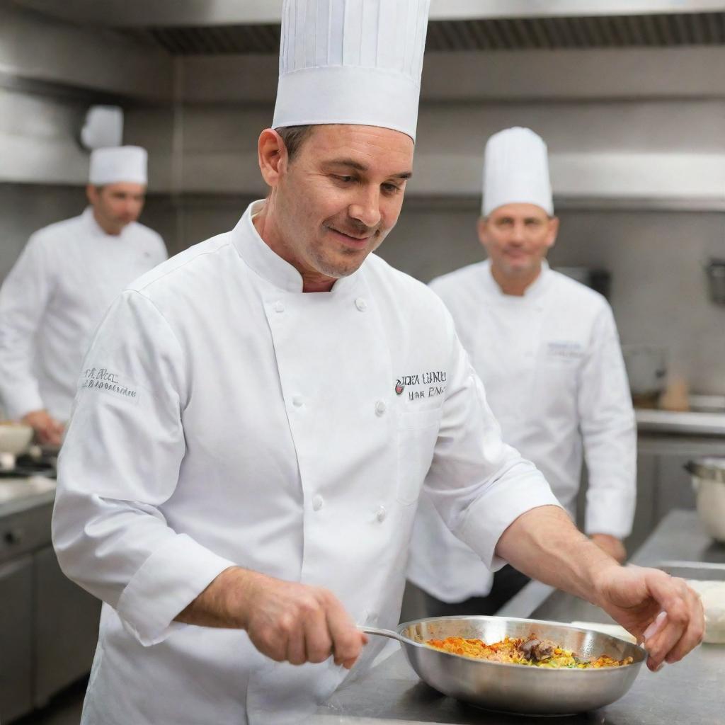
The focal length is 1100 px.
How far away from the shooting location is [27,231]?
467 cm

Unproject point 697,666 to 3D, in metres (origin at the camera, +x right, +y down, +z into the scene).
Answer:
(0.49, 0.44, 1.59)

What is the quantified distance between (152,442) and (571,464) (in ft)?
6.96

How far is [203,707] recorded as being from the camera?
149 cm

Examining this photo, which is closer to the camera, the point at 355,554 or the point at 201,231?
the point at 355,554

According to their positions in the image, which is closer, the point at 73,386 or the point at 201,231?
the point at 73,386

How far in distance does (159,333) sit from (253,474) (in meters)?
0.22

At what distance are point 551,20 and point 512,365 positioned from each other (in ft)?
6.00

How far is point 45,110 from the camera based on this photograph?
4855mm

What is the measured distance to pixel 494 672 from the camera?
1.25m

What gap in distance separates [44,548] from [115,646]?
1.79 meters

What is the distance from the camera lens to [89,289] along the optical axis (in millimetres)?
4418

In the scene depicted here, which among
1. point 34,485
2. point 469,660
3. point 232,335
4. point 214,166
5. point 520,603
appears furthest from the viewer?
point 214,166

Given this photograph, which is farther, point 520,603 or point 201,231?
point 201,231

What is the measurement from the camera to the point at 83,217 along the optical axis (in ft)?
15.2

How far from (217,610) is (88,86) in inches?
158

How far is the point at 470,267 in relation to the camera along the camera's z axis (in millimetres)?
3553

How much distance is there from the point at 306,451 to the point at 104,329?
0.31 m

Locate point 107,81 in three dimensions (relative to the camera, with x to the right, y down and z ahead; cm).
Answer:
(-115, -126, 493)

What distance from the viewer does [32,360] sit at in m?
4.37

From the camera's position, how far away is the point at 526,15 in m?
4.18

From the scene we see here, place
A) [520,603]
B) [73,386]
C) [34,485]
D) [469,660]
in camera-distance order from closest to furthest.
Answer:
1. [469,660]
2. [520,603]
3. [34,485]
4. [73,386]

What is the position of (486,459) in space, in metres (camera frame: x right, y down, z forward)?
(0.19, 0.15, 1.70)
